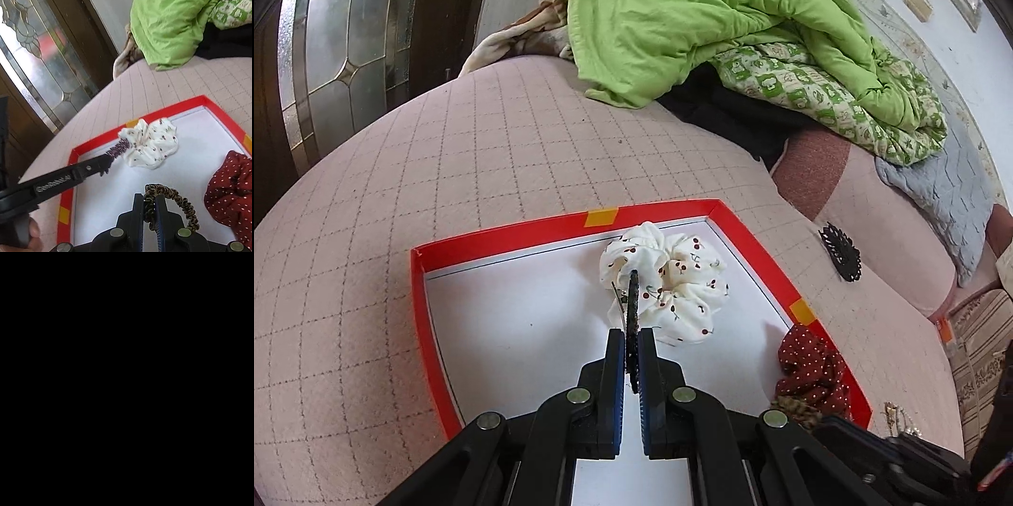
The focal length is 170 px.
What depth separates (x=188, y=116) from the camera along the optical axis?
279 millimetres

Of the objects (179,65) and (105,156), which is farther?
(179,65)

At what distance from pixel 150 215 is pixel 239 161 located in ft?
0.365

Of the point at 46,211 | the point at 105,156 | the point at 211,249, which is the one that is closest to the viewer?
the point at 211,249

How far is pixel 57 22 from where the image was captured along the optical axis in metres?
0.730

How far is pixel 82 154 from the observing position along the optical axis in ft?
1.049

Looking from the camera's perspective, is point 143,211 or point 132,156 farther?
point 132,156

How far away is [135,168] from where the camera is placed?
0.785 ft

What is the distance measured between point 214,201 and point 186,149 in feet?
0.313

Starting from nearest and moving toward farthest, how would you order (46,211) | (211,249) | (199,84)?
(211,249), (46,211), (199,84)

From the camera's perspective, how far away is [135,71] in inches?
21.77

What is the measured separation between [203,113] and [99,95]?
0.372 meters

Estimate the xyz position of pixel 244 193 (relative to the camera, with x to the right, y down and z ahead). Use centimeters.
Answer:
(10.5, 5.7, 11.5)

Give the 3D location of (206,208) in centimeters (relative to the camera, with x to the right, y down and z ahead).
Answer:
(8.4, 8.6, 14.9)

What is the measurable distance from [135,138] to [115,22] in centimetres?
95.5

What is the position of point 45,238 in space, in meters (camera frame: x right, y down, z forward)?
(-0.140, 0.173, 0.211)

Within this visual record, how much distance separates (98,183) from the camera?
9.79 inches

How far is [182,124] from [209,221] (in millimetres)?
165

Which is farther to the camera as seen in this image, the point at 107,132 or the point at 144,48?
the point at 144,48

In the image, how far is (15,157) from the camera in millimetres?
686

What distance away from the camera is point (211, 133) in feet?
0.756

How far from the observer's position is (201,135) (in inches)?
9.26

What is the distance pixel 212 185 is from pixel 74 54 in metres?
0.909
